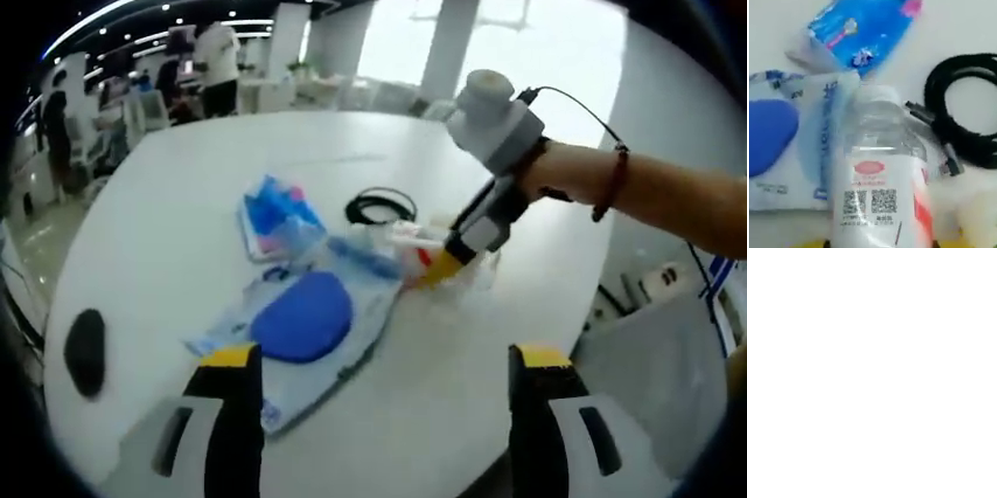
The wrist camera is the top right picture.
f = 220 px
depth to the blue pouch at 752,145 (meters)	0.166
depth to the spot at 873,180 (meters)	0.093
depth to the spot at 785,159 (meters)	0.162
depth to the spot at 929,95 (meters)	0.174
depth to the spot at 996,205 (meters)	0.096
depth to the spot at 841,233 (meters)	0.084
